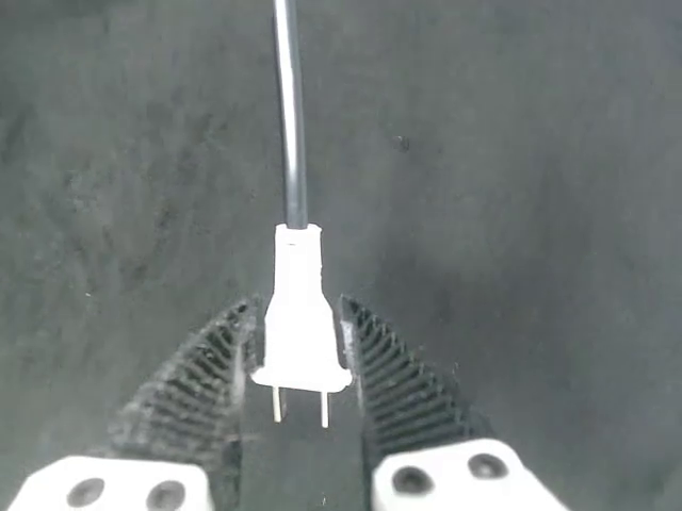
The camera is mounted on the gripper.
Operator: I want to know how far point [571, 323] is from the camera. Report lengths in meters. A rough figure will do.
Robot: About 0.22 m.
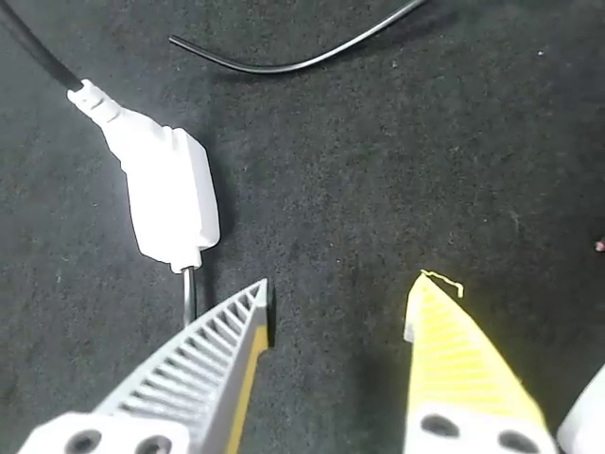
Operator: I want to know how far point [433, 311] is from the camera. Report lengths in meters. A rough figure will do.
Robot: About 0.11 m.
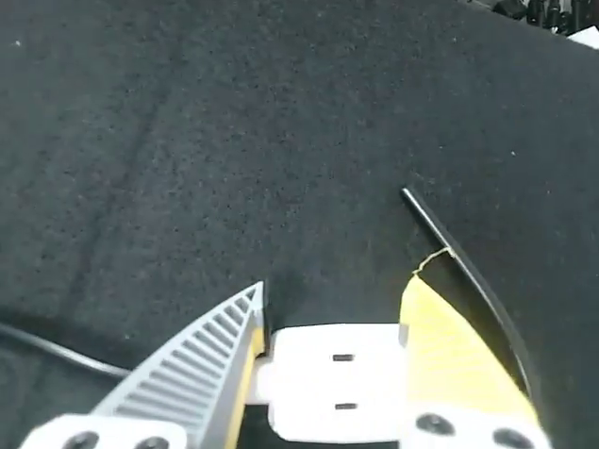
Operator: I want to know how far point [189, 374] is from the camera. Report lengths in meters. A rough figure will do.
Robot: About 0.09 m.
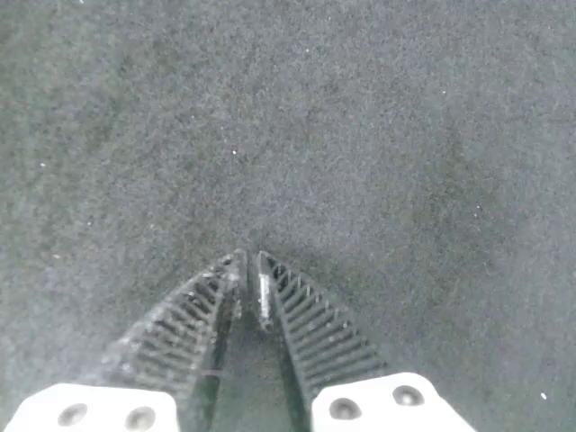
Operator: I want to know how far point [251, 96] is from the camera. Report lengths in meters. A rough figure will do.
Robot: About 0.14 m.
